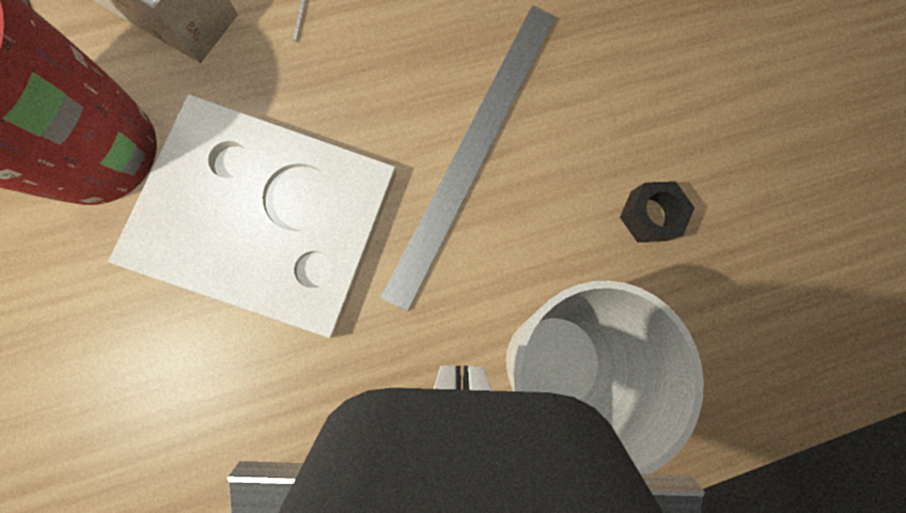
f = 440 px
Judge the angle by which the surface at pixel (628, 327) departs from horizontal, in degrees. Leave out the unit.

81

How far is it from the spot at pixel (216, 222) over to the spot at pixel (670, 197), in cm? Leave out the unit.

25.2

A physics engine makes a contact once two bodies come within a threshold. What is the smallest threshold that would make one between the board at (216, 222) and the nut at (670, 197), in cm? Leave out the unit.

13.5

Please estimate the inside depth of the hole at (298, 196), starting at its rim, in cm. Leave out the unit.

0.6

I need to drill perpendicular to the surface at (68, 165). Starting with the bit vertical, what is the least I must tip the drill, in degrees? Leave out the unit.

87

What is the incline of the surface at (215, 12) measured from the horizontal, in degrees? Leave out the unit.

90

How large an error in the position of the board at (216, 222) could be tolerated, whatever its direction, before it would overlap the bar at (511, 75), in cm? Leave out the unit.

1.6

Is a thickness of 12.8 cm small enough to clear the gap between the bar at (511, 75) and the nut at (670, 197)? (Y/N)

N

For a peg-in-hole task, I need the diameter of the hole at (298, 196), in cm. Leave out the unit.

3.8

